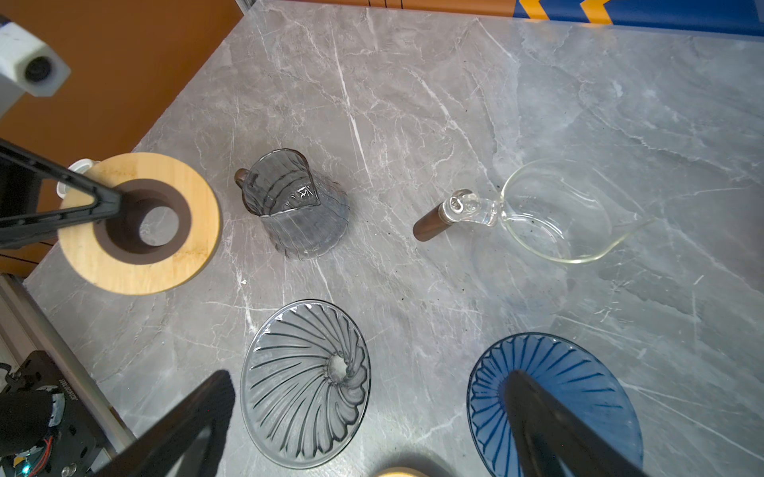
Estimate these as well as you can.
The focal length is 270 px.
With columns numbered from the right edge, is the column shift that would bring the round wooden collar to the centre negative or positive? negative
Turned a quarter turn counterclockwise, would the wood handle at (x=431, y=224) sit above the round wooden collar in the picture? yes
